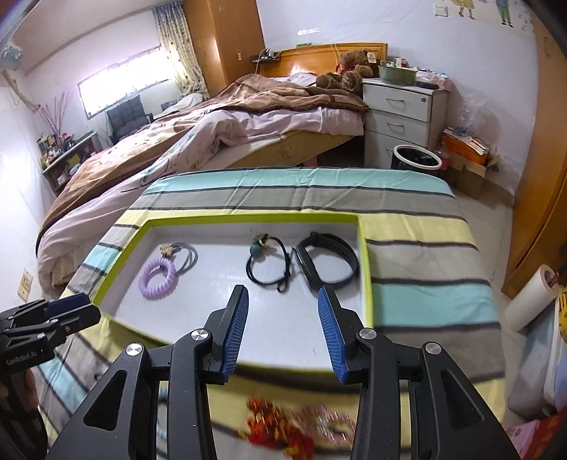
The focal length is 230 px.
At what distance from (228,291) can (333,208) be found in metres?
0.17

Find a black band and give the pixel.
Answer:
(327,261)

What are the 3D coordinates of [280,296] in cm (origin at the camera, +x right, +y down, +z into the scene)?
(-0.3, 6.1, 20.0)

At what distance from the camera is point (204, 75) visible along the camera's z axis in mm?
2165

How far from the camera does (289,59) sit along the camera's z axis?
1.67 metres

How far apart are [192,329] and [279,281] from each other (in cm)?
9.6

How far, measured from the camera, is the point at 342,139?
1.10m

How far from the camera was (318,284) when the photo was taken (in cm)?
18.8

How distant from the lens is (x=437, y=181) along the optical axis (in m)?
0.29

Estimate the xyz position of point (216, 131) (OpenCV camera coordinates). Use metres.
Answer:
(-0.240, -0.355, 0.727)

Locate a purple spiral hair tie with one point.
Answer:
[157, 278]

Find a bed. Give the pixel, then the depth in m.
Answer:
(218, 137), 0.761 m

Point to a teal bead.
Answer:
[255, 250]

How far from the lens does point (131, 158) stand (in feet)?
2.42

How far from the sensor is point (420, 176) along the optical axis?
305mm

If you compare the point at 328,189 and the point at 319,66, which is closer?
the point at 328,189

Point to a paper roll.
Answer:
(531, 297)

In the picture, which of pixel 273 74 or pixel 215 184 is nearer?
pixel 215 184

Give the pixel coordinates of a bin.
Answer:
[415,160]

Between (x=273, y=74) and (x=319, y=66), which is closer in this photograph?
(x=319, y=66)

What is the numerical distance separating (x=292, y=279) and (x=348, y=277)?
0.05 metres

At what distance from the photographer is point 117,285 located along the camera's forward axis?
0.22 metres

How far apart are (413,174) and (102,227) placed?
82.2cm
